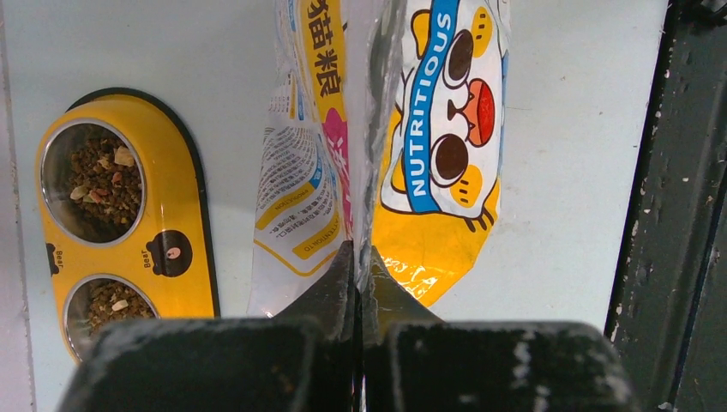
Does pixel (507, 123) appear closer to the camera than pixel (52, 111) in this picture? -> Yes.
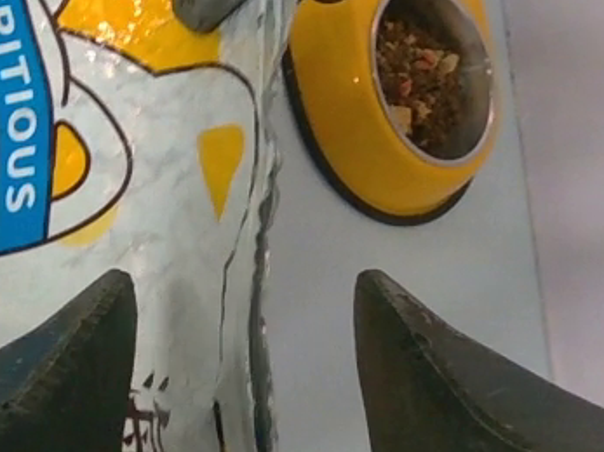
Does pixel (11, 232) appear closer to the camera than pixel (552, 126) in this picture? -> Yes.
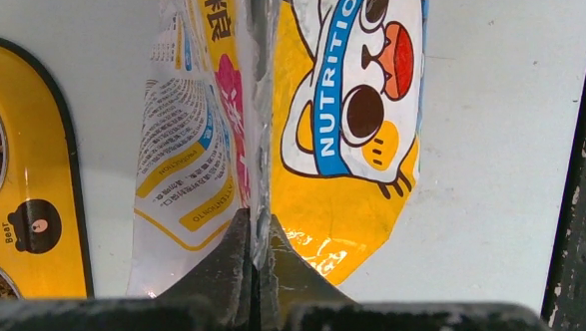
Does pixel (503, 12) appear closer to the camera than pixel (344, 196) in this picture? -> No.
